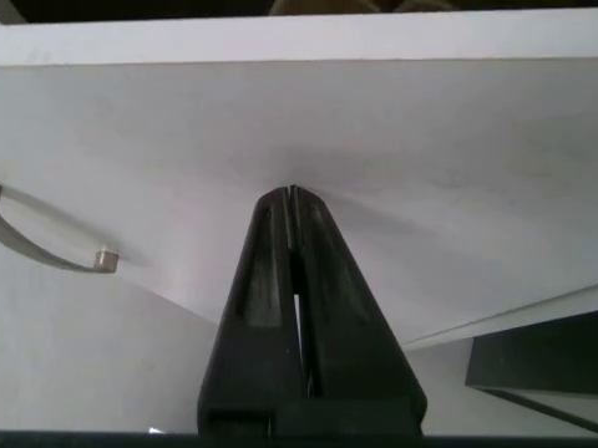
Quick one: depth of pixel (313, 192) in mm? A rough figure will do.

138mm

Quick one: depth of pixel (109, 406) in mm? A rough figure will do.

906mm

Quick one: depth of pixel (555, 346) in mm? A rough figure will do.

560mm

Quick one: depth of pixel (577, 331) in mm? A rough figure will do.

521mm

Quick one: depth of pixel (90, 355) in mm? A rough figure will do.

940mm

